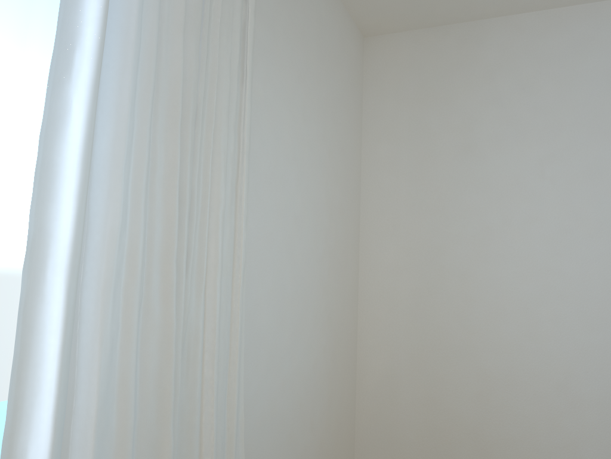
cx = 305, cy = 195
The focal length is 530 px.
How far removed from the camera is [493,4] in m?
2.73

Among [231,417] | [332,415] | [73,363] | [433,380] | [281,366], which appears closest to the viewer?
[73,363]

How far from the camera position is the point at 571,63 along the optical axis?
105 inches

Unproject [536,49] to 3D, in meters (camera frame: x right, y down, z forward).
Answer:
(1.20, -0.76, 2.75)

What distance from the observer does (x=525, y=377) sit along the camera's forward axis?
2496 mm

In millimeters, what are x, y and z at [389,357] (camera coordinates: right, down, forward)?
(437, 842, 2755)

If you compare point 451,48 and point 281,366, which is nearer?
point 281,366

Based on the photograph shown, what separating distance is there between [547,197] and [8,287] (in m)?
2.37

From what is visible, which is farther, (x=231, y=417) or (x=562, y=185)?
(x=562, y=185)

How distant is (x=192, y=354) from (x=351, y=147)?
174 cm

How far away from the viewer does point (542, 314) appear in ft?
8.25

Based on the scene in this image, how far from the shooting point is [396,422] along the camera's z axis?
2.68 metres

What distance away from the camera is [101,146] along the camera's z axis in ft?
3.60

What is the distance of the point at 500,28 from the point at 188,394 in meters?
2.46

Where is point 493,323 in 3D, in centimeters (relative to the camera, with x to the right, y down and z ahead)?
(92, 62, 259)

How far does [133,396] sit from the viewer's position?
1.07 metres

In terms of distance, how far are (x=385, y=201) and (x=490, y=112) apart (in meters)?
0.72

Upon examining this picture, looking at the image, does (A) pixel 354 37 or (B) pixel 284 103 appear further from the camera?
(A) pixel 354 37

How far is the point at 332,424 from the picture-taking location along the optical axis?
2443mm

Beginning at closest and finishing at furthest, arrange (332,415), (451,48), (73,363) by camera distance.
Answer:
(73,363), (332,415), (451,48)

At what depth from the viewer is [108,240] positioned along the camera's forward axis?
1048mm

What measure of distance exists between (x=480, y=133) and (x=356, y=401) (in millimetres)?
1553

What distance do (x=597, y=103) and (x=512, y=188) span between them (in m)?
0.57
